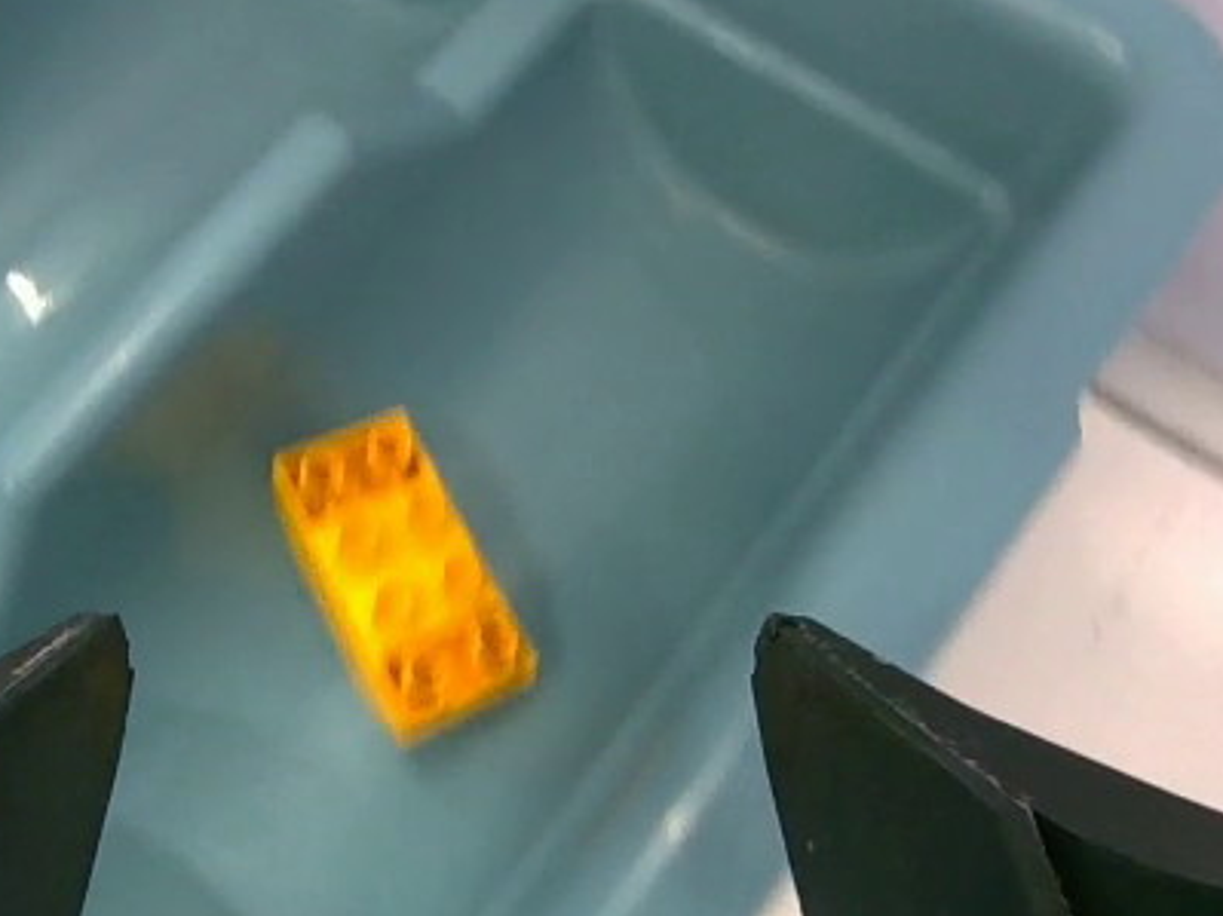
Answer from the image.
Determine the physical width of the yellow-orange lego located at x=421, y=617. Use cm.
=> ~3 cm
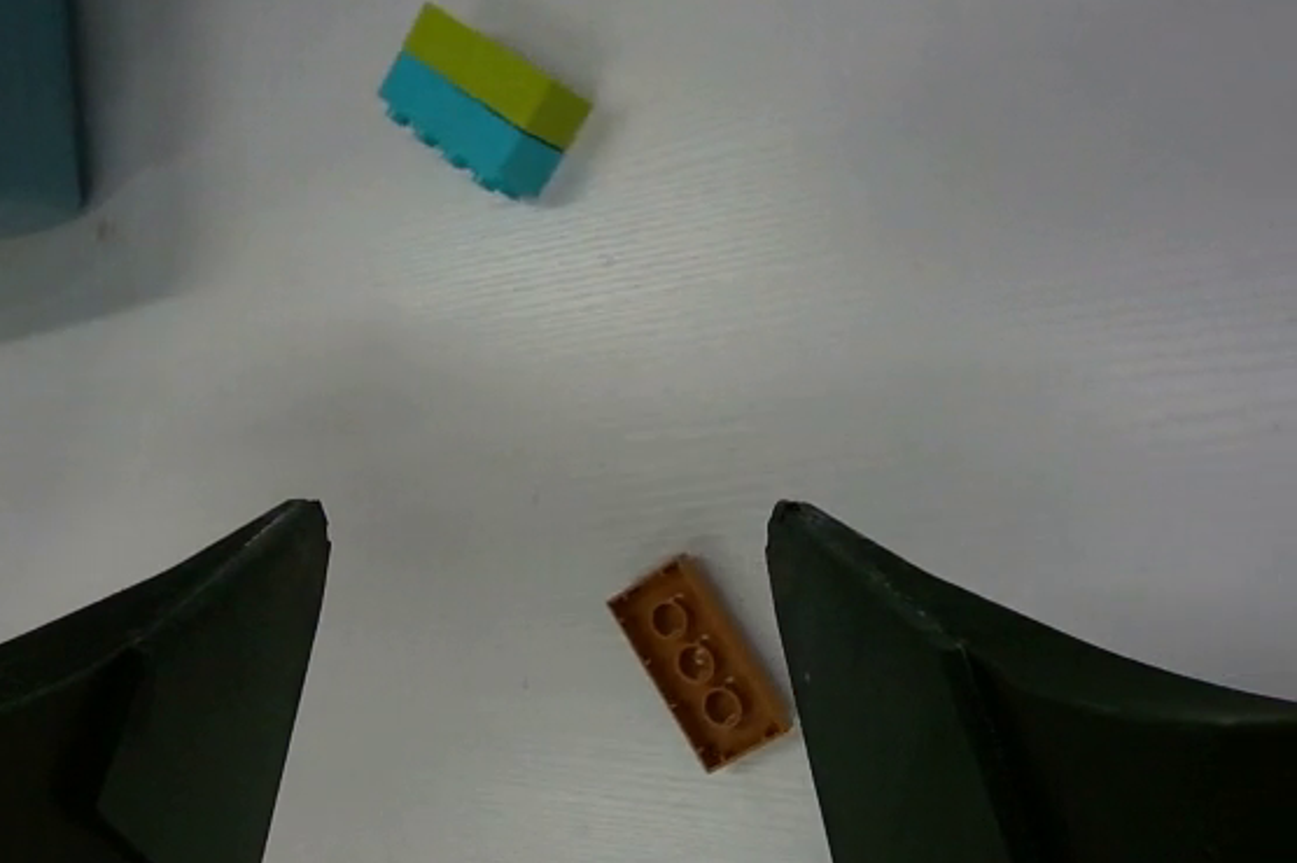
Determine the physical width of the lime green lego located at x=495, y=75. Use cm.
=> ~2 cm
